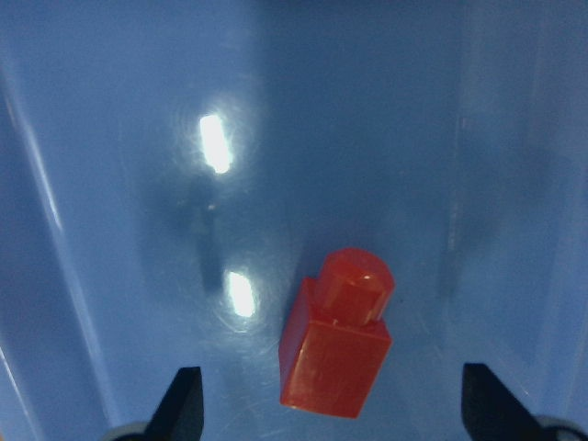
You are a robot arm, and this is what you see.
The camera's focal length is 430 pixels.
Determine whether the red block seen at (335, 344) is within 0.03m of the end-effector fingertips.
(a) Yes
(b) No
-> (a) Yes
